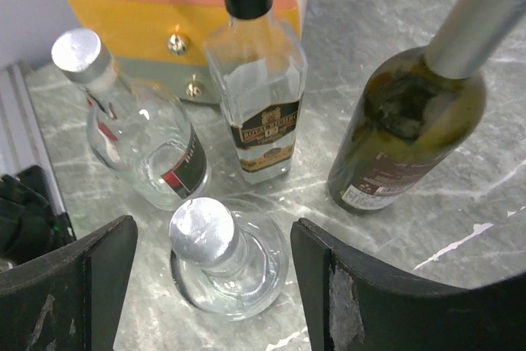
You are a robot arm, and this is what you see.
If a divider were set up midway between the wine bottle at pixel (420, 107) and the cap at pixel (80, 53), which compartment would the wine bottle at pixel (420, 107) end up in, from the camera's view: right or left?

right

Spin the picture half a turn in its own plane. Which side of the wine bottle at pixel (420, 107) is the cap at pixel (80, 53) on then, left or right?

right

